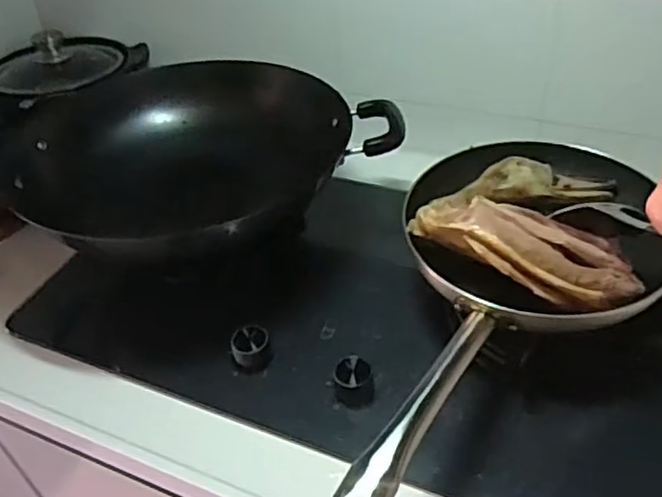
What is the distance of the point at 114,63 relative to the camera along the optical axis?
1048mm

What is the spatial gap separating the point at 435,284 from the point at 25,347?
48.8cm

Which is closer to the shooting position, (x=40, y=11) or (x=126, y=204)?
(x=126, y=204)

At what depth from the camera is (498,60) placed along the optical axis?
0.889 metres

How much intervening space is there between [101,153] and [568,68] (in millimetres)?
628

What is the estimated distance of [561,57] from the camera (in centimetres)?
85.6

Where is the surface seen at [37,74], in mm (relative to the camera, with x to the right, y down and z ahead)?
(-464, -276, 1016)

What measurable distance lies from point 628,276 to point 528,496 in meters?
0.218

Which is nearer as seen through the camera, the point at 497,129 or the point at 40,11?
the point at 497,129

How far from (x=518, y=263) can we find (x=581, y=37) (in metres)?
0.415

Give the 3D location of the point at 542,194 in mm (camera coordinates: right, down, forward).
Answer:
(239, -60, 726)

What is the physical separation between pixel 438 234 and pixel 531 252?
9.4 centimetres

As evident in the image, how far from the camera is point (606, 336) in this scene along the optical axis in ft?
2.161

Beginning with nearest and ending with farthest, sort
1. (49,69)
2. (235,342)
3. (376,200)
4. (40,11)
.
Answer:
(235,342), (376,200), (49,69), (40,11)

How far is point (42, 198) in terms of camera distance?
0.800 m

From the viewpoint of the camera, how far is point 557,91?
2.874 feet

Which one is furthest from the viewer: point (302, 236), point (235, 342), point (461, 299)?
point (302, 236)

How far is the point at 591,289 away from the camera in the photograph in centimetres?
57.8

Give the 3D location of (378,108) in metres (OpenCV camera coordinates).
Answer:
(0.057, -0.168, 0.771)

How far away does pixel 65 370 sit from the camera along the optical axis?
2.387 feet

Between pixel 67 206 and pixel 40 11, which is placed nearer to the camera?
pixel 67 206

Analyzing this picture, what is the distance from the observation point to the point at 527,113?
0.900 meters

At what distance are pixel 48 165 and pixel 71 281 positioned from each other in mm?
153
